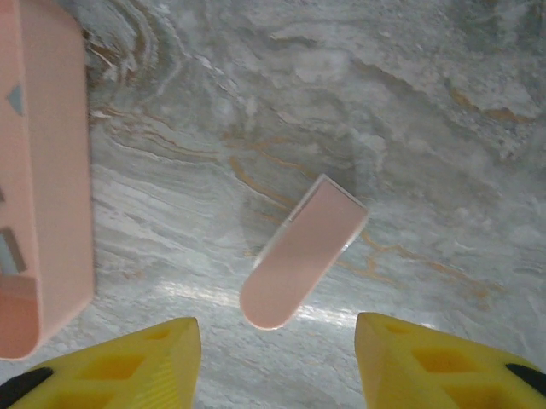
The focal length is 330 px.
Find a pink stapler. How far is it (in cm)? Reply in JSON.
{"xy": [303, 251], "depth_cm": 12.6}
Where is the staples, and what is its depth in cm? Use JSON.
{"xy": [8, 250], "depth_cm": 19.6}
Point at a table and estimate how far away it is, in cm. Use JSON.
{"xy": [426, 128], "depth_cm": 14.8}
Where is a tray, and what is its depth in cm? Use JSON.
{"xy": [55, 170], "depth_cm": 15.5}
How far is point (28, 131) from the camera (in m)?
0.137
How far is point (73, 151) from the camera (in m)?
0.168
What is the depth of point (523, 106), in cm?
13.9
